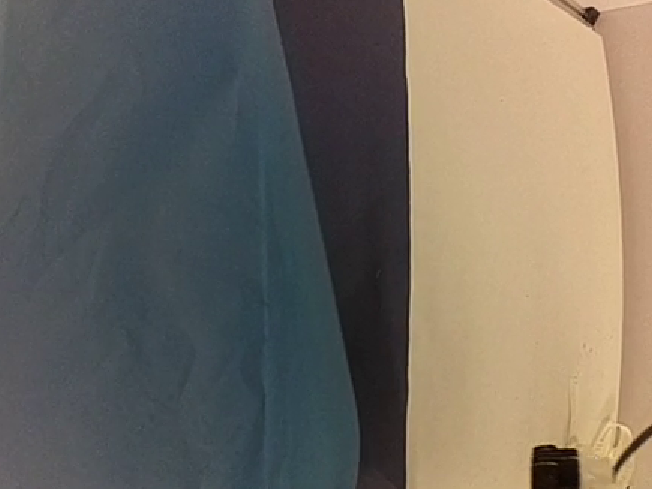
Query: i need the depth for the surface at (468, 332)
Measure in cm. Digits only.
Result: 37.7
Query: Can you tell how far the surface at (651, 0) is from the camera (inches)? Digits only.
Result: 22.4
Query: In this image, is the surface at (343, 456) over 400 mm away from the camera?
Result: no
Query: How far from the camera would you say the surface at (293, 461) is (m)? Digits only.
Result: 0.266
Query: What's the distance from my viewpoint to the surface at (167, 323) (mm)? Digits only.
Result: 222
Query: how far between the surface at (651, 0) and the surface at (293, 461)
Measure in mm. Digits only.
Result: 737
